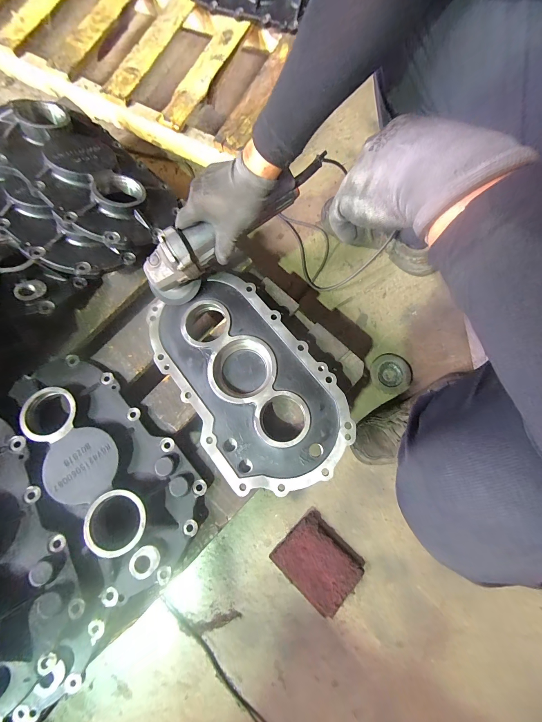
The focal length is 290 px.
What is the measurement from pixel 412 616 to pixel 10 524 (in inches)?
28.31

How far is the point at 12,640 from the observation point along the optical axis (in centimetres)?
35.4

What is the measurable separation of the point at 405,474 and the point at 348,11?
39.2cm

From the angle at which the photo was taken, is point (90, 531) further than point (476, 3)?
Yes

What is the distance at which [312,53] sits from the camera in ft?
0.895

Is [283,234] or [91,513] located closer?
[91,513]

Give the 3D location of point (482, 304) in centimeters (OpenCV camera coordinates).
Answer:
(12.4, -3.3, 16.9)

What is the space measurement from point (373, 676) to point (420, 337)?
0.681 m

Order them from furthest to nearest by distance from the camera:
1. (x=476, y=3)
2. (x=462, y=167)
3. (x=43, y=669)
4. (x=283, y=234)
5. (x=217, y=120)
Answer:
1. (x=217, y=120)
2. (x=283, y=234)
3. (x=43, y=669)
4. (x=476, y=3)
5. (x=462, y=167)

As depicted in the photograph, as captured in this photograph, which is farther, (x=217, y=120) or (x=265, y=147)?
(x=217, y=120)

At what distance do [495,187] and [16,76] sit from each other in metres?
1.260

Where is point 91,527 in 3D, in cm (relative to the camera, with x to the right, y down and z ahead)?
(-25.4, 23.6, 40.7)

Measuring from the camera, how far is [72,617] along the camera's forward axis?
382mm

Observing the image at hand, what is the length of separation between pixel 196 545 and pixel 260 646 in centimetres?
28.8

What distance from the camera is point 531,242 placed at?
0.490 feet

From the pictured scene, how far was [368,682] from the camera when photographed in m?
0.548

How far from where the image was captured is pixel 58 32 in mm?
785

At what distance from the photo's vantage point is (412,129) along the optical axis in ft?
0.679

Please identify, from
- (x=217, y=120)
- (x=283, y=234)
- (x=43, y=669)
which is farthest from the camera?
(x=217, y=120)

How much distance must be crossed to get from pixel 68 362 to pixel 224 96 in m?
0.848

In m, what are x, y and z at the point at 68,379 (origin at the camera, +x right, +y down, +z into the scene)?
(-0.357, 0.032, 0.508)

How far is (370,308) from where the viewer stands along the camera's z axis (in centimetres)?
67.5

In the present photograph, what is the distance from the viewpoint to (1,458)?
0.437 metres
